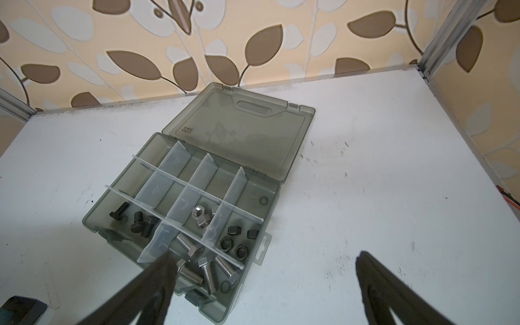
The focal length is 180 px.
Query: hmm, the shiny silver hexagonal metal nut at (203, 220)... left of my hand or right?
Result: Left
Query: Could you tell me the side and height adjustment to line the gripper up with the thin silver screw at (204, 264)?
Result: Left: 3.7 in; down: 7.1 in
Query: How far across, left or right, is the organiser lid at (241, 124) from the jaws?
Result: Left: 2.2 in
Query: Relative to my fingertips, how far to the side is the grey organiser box at (219, 158)?
Result: Left: 3.4 in
Query: Give the along-axis distance from the fingertip plane to the thin silver screw at (204, 264).
Result: Roughly 4.9 in
